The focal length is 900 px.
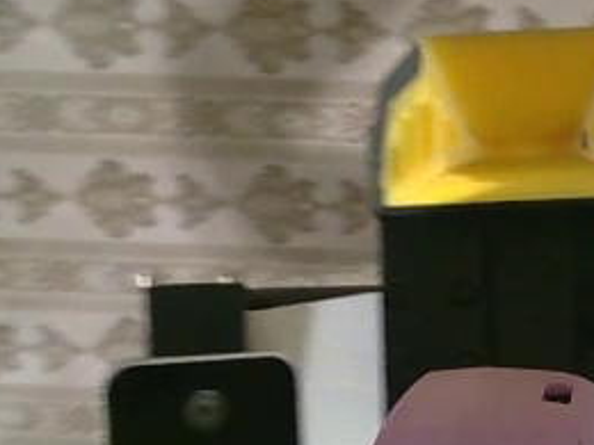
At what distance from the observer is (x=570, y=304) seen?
189 mm

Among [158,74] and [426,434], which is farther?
[158,74]

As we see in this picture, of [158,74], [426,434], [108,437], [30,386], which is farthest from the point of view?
[30,386]

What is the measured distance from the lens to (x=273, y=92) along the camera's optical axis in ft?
2.385

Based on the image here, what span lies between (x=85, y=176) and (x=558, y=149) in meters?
0.693

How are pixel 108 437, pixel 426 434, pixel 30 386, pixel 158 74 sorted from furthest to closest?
pixel 30 386 → pixel 158 74 → pixel 108 437 → pixel 426 434

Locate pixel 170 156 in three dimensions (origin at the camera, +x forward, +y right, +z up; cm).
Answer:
(76.3, -10.0, 5.3)

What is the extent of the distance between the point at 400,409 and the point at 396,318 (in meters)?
0.105

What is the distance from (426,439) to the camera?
0.086 m

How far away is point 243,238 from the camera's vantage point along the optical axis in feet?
2.538

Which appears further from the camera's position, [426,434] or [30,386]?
[30,386]

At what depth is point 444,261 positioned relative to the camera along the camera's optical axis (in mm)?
196

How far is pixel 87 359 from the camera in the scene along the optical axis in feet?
2.772

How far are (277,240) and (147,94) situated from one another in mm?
156

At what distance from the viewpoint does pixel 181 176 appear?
76.7 cm

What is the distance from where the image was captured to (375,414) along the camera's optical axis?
0.213m

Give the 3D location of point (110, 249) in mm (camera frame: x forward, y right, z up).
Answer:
(804, -154, -24)

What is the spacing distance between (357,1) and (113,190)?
26.0cm

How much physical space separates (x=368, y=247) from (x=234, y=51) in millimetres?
190

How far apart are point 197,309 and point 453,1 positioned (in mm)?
520

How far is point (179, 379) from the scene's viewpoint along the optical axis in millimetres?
194

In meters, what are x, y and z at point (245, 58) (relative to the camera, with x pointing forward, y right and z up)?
(0.724, -0.037, 0.128)
